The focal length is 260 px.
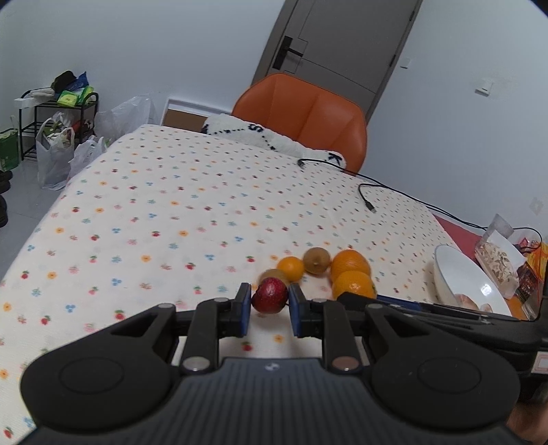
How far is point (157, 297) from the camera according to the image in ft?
0.532

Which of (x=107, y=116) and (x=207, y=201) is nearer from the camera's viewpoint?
(x=207, y=201)

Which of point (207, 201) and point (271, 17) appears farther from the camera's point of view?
point (271, 17)

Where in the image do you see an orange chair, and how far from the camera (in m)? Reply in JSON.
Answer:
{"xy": [304, 113], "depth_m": 0.835}

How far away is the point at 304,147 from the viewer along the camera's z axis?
0.802 meters

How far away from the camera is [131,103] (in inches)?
45.13

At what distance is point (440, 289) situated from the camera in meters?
0.264

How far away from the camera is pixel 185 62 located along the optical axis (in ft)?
4.123

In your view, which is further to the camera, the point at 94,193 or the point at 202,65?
the point at 202,65

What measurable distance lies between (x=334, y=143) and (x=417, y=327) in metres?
0.837

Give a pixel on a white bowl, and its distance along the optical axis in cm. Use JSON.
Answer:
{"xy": [459, 277], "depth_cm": 33.3}

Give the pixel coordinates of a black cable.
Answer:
(369, 205)

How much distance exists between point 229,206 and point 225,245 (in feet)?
0.216

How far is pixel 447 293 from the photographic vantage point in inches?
9.62

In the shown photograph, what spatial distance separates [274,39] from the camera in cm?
123.5

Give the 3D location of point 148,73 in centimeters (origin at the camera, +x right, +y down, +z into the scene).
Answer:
(-77.4, -97.8, 124.0)

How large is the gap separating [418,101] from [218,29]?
50.10 inches

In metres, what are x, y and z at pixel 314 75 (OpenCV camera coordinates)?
(0.278, -0.990, 1.418)

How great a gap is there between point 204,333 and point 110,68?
1.818 m

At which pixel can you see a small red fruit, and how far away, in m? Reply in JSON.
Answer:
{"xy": [270, 295], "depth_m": 0.145}

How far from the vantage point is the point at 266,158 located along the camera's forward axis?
1.452 ft
